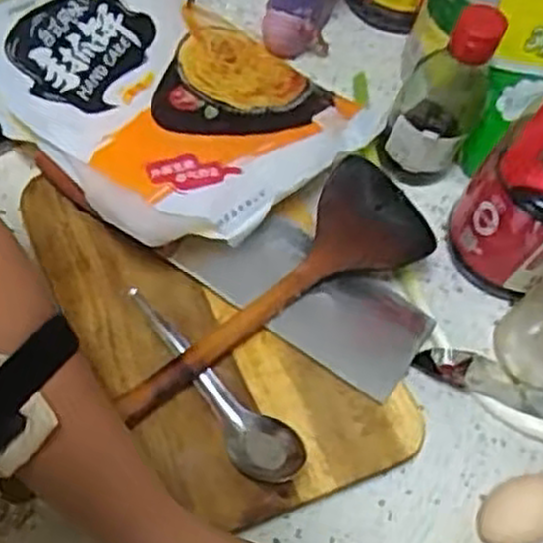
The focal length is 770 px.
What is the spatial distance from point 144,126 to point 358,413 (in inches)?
9.86

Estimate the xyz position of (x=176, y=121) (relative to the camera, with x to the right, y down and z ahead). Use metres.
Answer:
(-0.072, -0.108, 0.577)

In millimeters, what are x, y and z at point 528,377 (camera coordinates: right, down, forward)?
(177, 78, 579)

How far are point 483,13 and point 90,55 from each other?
275mm

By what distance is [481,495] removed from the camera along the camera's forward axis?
1.786 feet

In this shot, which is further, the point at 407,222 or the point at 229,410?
the point at 407,222

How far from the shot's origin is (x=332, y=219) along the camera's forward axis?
1.881ft

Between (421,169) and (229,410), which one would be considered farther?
(421,169)

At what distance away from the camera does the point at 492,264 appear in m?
0.62

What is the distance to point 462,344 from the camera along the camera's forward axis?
0.59 m

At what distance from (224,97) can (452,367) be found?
25.7 cm

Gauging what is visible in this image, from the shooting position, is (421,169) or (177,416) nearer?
(177,416)

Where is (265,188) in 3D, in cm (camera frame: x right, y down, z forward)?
(-0.8, -5.6, 55.4)

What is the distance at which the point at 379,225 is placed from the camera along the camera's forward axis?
22.74 inches

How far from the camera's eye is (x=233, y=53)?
639 mm

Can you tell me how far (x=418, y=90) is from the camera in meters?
0.60

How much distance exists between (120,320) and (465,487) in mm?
264

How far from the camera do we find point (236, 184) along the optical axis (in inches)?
21.63

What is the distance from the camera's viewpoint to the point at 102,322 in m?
0.54

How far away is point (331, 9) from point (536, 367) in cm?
35.9

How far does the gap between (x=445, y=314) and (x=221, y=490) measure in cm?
22.3
